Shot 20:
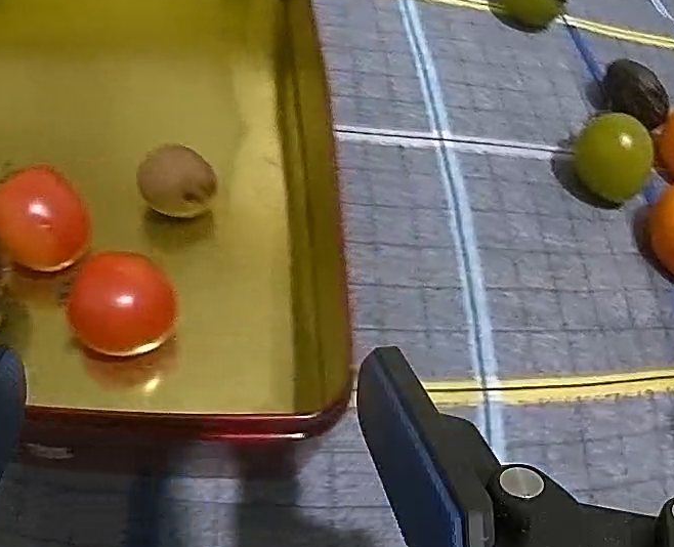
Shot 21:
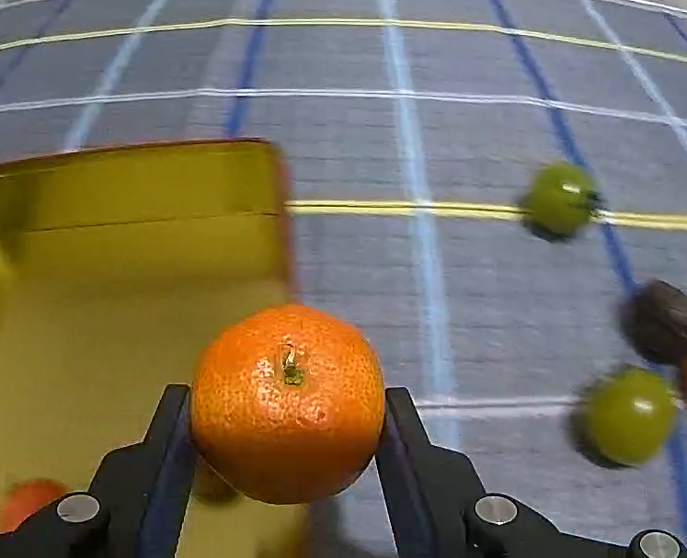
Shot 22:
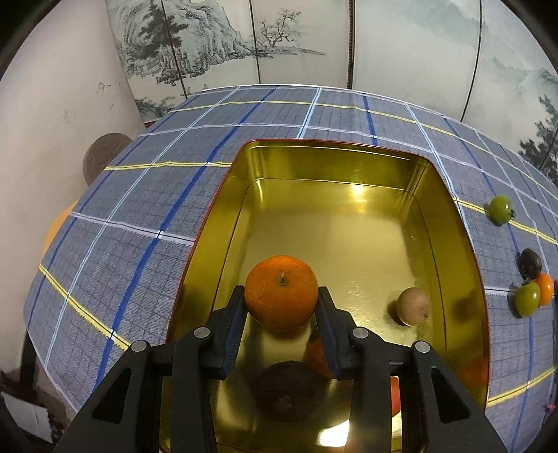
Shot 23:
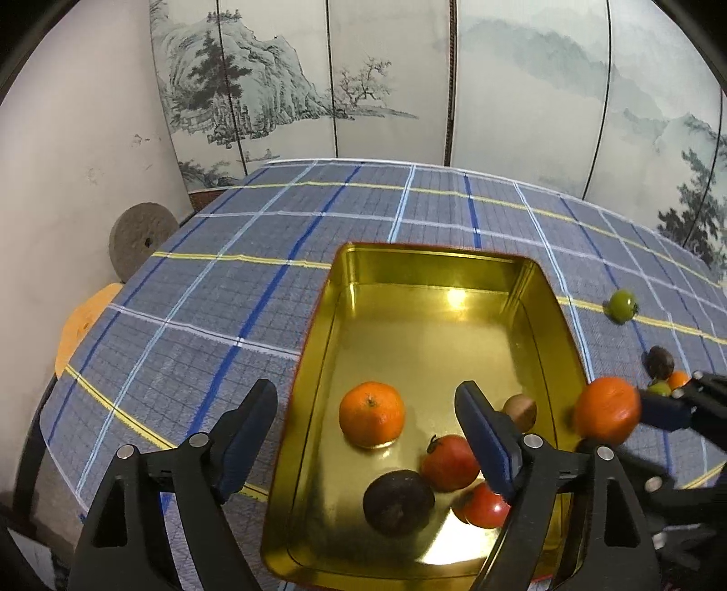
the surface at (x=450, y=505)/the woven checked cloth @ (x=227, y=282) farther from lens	the woven checked cloth @ (x=227, y=282)
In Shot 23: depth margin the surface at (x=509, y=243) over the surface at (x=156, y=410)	13.5 centimetres
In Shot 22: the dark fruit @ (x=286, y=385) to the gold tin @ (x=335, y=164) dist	18.1 centimetres
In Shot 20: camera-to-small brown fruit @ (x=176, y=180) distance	20.4 centimetres
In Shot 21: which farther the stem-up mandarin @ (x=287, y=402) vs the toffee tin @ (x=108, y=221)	the toffee tin
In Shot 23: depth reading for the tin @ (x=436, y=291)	25.3 centimetres
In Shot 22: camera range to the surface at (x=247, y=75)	86.4 centimetres
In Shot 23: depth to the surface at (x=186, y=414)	17.7 centimetres
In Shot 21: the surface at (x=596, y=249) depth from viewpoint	27.2 centimetres
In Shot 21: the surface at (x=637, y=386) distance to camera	18.7 centimetres
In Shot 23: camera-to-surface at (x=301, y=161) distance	55.2 centimetres
